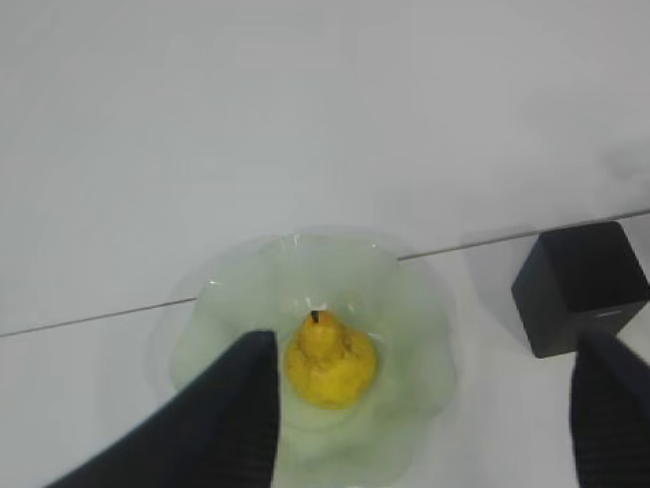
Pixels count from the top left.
remaining fingertip advance to the small black square pen holder @ column 581, row 281 = 380 mm
the small black square pen holder @ column 581, row 281 horizontal offset from tool tip = Right: 130 mm
